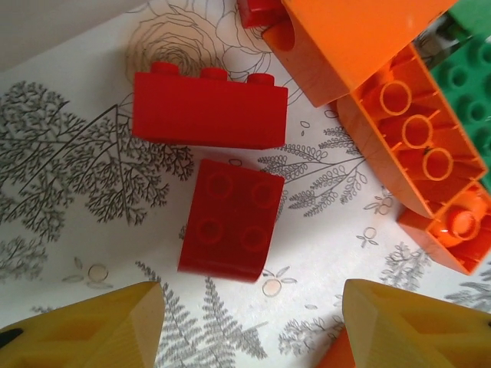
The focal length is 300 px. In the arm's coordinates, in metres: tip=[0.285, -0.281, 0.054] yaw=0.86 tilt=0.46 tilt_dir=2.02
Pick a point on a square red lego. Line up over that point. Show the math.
Square red lego: at (230, 218)
Going straight down, the gripper lands at: (244, 275)
Offset right in the image: about -0.005 m
Offset up in the image: about 0.022 m
Image right, in the arm's axes = (cos(yaw), sin(yaw)) = (cos(0.86), sin(0.86)) = (0.652, 0.758)
Image up, in the arm's axes = (-sin(yaw), cos(yaw)) = (-0.758, 0.652)
Move = offset right * image right + offset up * image up = -0.005 * (0.652, 0.758) + 0.022 * (-0.758, 0.652) = (-0.020, 0.011) m
Goal = tip + move = (0.285, -0.281) + (-0.020, 0.011) = (0.265, -0.270) m
Distance to move = sqrt((-0.020)^2 + 0.011^2) = 0.023 m
Lined up already (within 0.02 m)? 0.023 >= 0.02, so no
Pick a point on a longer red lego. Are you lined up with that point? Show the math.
Longer red lego: at (209, 110)
Going straight down, the gripper lands at: (244, 275)
Offset right in the image: about -0.013 m
Offset up in the image: about 0.058 m
Image right, in the arm's axes = (cos(yaw), sin(yaw)) = (cos(0.86), sin(0.86)) = (0.652, 0.758)
Image up, in the arm's axes = (-sin(yaw), cos(yaw)) = (-0.758, 0.652)
Move = offset right * image right + offset up * image up = -0.013 * (0.652, 0.758) + 0.058 * (-0.758, 0.652) = (-0.052, 0.028) m
Goal = tip + move = (0.285, -0.281) + (-0.052, 0.028) = (0.233, -0.253) m
Distance to move = sqrt((-0.052)^2 + 0.028^2) = 0.059 m
Lined up (within 0.02 m)? 0.059 >= 0.02, so no
